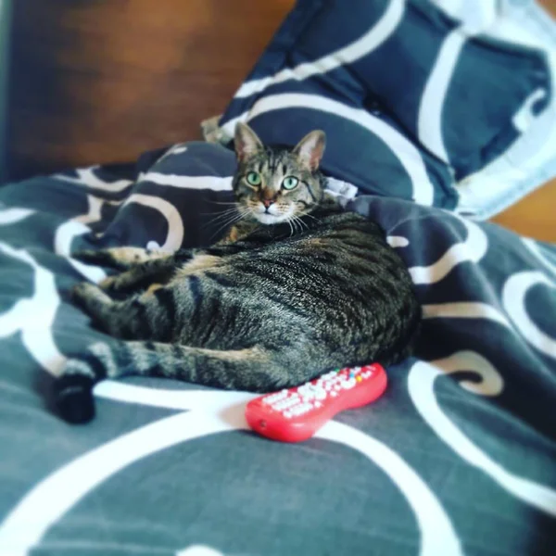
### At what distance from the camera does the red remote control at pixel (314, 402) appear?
It's 880 mm away.

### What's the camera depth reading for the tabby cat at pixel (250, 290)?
It's about 1005 mm away.

